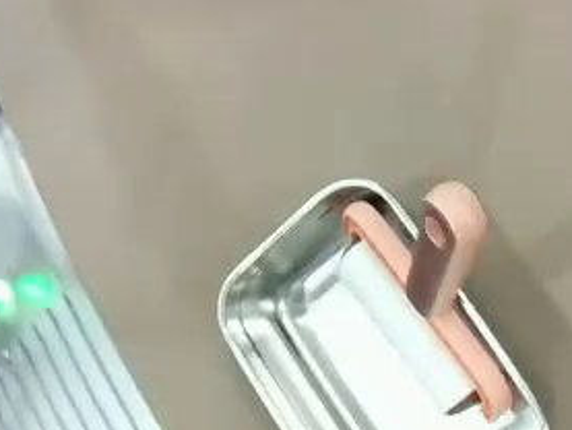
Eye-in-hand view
**Question:** Please compare the point at (539, 23) and the point at (56, 387) and say which is nearer to the camera.
A: the point at (539, 23)
B: the point at (56, 387)
**Answer:** A

**Question:** Which has more distance from the camera: the point at (5, 348) or the point at (496, 91)?
A: the point at (5, 348)
B: the point at (496, 91)
**Answer:** A

**Question:** How do the point at (172, 402) and the point at (354, 242) compare, which is closer to the camera?
A: the point at (354, 242)
B: the point at (172, 402)
**Answer:** A

**Question:** Find the distance between the pan at (383, 400) and the camera.
A: 67.7 inches
B: 33.8 inches
C: 16.9 inches
**Answer:** C

**Question:** Distance of the point at (539, 23) relative to the pan at (383, 400)?
A: 9.4 inches
B: 6.4 inches
C: 4.4 inches
D: 3.0 inches
**Answer:** A

